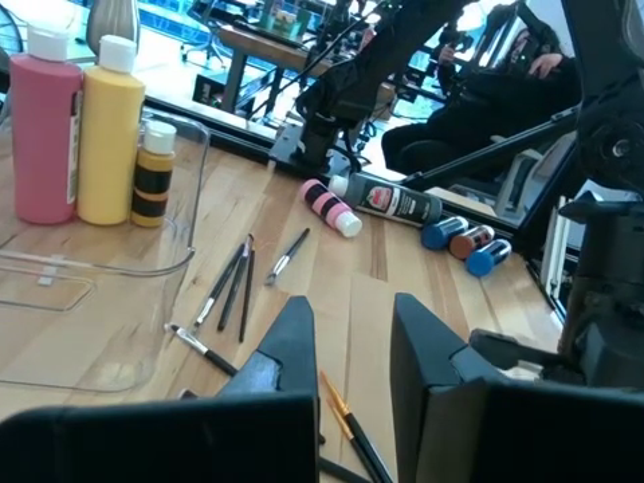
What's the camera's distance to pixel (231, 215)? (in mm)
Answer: 508 mm or so.
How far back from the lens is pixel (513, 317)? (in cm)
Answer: Approximately 52.0 cm.
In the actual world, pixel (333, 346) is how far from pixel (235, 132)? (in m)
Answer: ~0.464 m
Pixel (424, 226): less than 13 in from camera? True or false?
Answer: False.
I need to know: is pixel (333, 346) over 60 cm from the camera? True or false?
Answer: False.
